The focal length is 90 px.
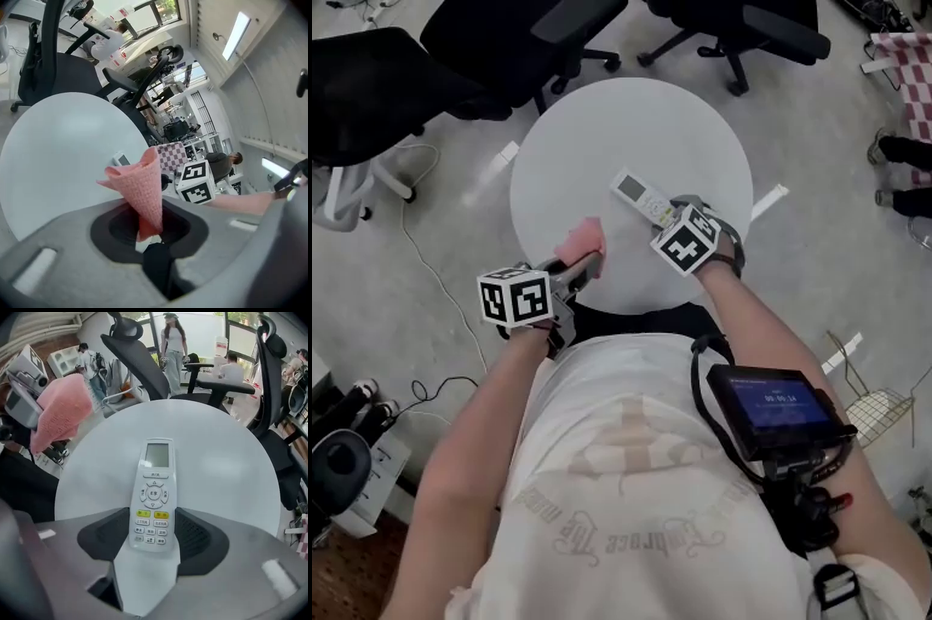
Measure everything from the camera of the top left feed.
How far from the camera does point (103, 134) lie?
9.03 inches

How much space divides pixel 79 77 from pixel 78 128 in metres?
0.589

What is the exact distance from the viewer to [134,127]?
1.323ft

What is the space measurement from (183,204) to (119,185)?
5.9 cm

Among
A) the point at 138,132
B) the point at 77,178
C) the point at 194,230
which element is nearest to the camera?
the point at 194,230

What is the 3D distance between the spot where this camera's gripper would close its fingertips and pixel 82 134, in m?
0.194

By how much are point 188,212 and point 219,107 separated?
6.041m

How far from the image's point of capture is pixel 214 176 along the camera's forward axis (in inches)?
46.06

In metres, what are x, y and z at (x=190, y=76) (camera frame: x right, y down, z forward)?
(2.107, -4.221, 3.946)

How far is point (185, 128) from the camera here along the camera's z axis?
2.933 metres

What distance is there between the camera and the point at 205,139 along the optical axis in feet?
8.382

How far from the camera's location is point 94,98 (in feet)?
0.727

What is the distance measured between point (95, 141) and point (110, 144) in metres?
0.048

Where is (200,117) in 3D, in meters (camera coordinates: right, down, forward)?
(2.625, -2.076, 4.698)

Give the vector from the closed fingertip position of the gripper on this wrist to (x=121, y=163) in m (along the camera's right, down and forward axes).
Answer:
(-0.097, -0.022, 0.148)

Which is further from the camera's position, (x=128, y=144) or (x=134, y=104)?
(x=134, y=104)

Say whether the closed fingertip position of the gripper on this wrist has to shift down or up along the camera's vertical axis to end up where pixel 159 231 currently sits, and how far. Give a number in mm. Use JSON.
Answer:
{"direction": "down", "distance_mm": 32}

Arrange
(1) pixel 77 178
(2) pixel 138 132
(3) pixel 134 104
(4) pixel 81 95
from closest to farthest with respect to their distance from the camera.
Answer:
(1) pixel 77 178
(4) pixel 81 95
(2) pixel 138 132
(3) pixel 134 104

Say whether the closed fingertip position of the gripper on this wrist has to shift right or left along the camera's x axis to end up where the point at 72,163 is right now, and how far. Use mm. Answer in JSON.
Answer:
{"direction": "left", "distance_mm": 150}

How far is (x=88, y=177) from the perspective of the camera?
0.507 feet

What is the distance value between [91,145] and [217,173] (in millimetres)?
1467

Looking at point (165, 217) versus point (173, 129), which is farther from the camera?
point (173, 129)

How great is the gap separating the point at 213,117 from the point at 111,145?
5.735 m

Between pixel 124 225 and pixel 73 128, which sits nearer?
pixel 124 225

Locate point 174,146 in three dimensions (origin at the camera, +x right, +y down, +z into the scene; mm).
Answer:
(354, -131, 1584)

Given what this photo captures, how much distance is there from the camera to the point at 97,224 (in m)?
0.047

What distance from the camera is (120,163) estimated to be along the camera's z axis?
0.849ft
